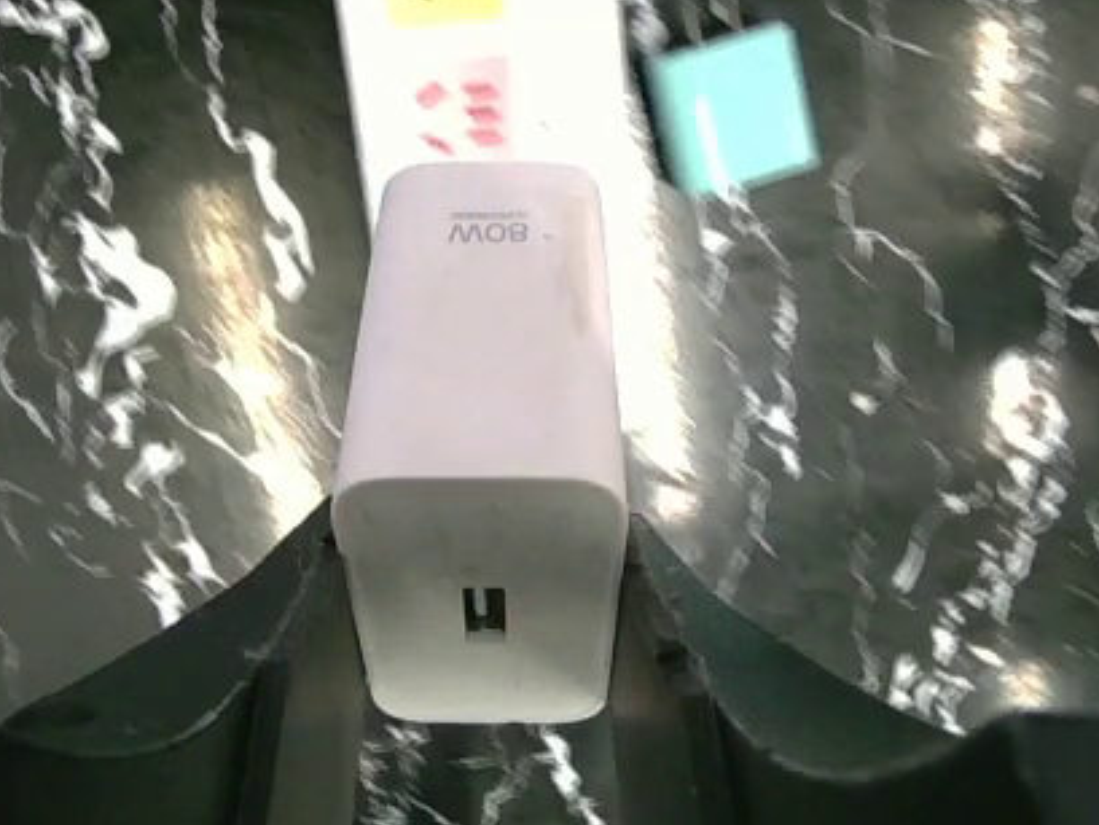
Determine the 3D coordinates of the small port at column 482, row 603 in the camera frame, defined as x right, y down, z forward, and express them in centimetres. (-0.3, 2.5, 12.1)
